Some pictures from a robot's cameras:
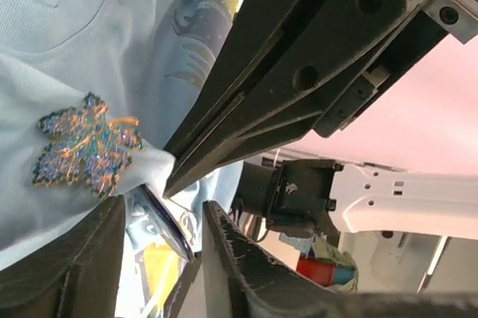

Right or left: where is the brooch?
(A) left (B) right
A
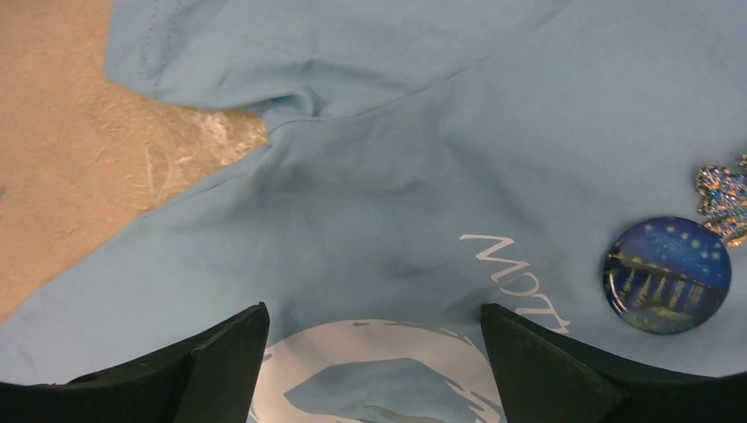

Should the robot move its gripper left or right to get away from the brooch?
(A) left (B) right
A
